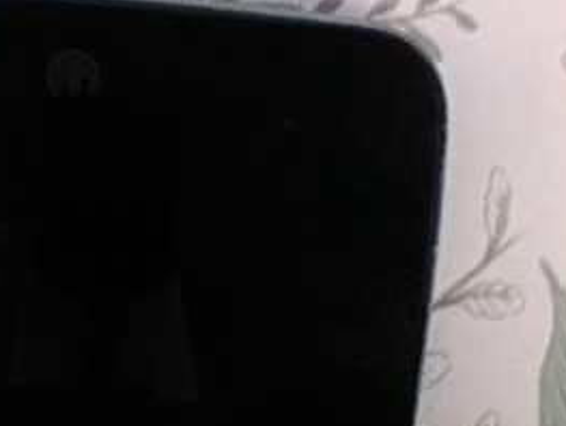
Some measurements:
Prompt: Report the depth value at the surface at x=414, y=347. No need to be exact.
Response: approximately 98 mm

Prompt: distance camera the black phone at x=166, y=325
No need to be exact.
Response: approximately 91 mm

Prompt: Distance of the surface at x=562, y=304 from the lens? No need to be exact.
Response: approximately 110 mm

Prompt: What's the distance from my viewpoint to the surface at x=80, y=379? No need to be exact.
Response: approximately 89 mm

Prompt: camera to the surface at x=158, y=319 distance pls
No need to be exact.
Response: approximately 91 mm

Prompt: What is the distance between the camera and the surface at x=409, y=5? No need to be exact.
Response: approximately 103 mm

